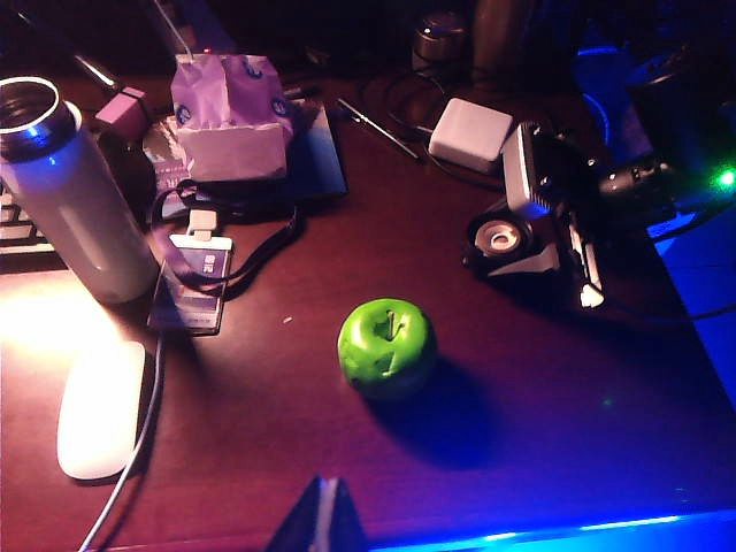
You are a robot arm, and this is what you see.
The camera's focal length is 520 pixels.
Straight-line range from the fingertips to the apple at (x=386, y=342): 30.4 cm.
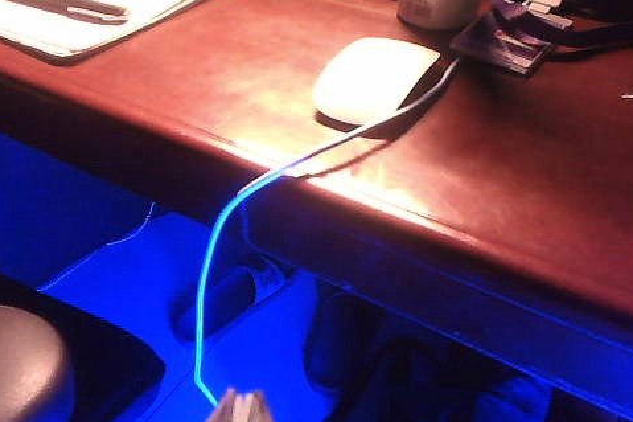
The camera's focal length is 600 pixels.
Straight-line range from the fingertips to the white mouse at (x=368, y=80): 30.5 cm.
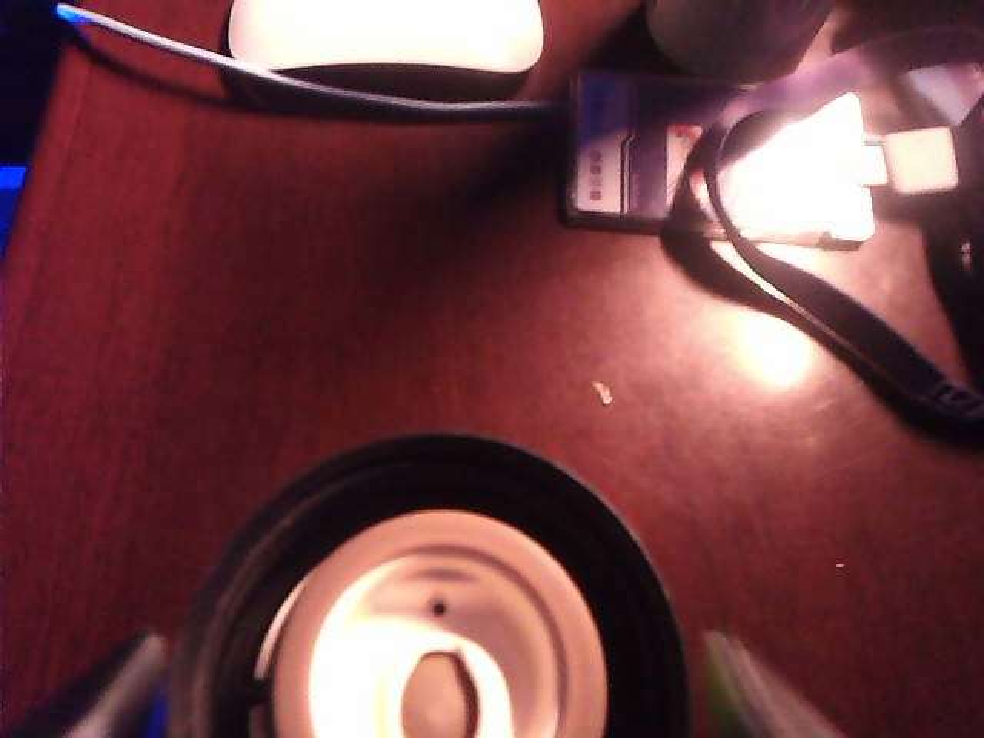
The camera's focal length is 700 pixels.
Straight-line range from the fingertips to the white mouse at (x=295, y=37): 22.5 cm.
